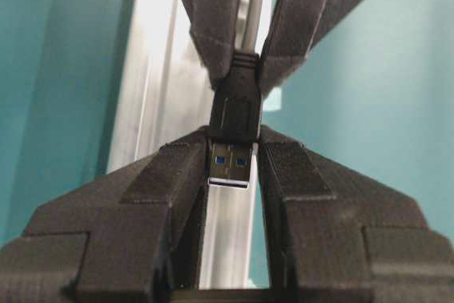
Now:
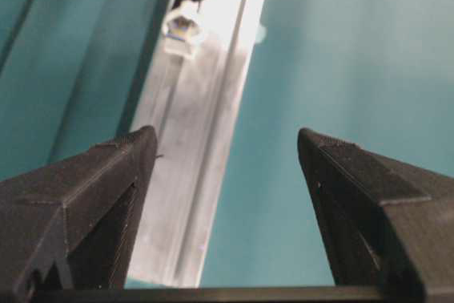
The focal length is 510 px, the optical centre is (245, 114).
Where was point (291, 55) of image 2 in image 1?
out of view
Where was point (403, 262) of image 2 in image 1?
on the gripper
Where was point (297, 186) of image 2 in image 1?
out of view
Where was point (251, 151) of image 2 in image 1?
out of view
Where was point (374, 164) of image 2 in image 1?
on the gripper
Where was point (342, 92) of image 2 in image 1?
out of view
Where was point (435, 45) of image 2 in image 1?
out of view
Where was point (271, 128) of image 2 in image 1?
out of view
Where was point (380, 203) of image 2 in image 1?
on the gripper
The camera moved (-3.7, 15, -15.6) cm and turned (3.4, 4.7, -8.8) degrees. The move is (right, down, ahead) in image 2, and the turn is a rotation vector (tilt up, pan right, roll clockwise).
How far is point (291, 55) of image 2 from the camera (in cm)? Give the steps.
In image 1: out of view, so can't triangulate
Depth by eye: about 36.8 cm
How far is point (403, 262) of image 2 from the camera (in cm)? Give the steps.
In image 1: it moves with the camera, so can't triangulate
Depth by eye: about 7.5 cm
